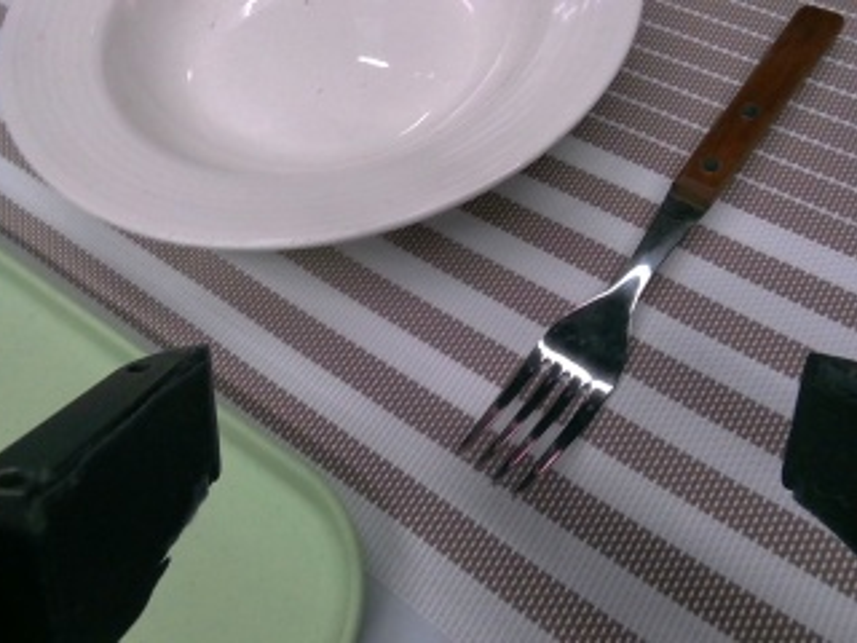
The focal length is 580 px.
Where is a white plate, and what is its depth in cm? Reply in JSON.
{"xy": [242, 124], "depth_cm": 20.3}
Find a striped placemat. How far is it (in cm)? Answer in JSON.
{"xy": [660, 545], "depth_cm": 14.2}
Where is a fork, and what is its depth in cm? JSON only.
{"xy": [561, 384], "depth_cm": 16.0}
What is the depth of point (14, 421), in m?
0.168
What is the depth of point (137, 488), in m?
0.069
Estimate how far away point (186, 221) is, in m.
0.155
